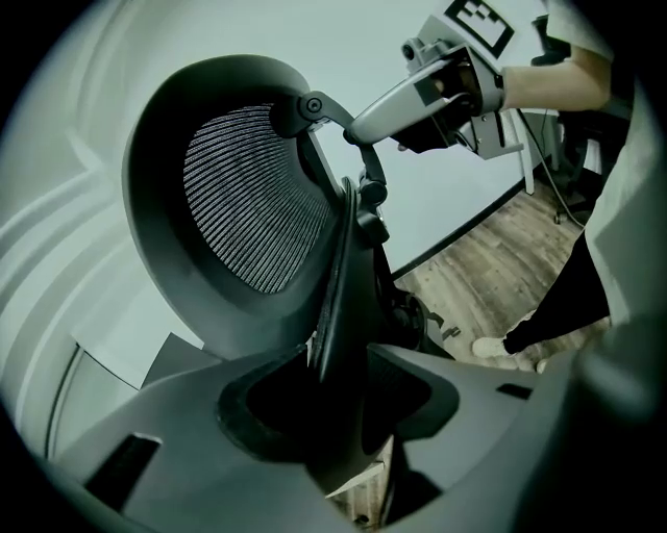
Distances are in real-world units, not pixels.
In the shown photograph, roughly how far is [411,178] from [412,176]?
1.4 cm

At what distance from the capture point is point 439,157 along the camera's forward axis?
2.414 ft

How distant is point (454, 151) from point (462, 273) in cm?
79.1

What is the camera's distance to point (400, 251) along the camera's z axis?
3.774ft

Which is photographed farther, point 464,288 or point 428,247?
point 428,247

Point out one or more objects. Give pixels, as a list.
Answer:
- mesh headrest (250,198)

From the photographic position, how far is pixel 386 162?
793 millimetres

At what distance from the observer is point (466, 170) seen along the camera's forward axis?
743 mm

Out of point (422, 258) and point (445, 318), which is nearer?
point (445, 318)

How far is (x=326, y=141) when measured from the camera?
0.722 m

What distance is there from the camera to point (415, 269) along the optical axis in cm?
120.1

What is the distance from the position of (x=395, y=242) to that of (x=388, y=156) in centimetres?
58.0

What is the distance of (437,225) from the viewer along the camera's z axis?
100.6 centimetres

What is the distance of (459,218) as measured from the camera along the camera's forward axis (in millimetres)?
951

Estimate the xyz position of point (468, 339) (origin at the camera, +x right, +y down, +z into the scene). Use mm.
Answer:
(747, 417, 671)

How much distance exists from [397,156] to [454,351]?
3.809ft

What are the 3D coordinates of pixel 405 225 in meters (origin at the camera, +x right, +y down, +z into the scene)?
(0.497, -0.279, 1.023)
